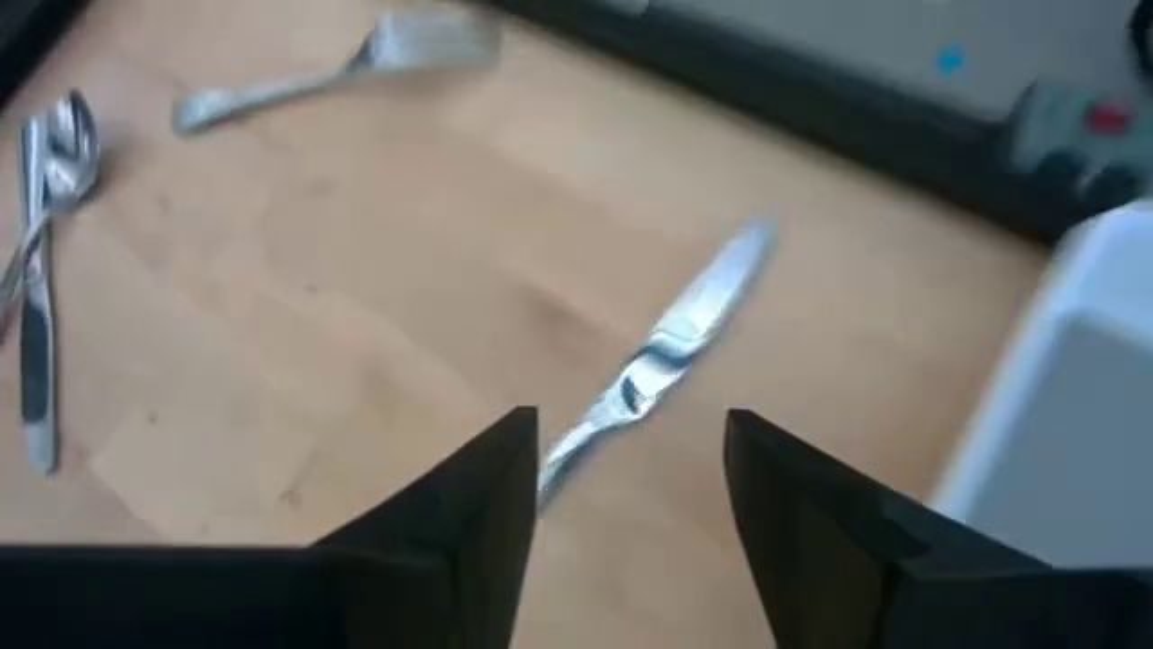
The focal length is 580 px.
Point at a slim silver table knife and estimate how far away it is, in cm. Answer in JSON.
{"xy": [653, 366], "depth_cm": 23.8}
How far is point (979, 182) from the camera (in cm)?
21.6
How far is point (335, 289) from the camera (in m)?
0.28
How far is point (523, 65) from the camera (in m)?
0.29
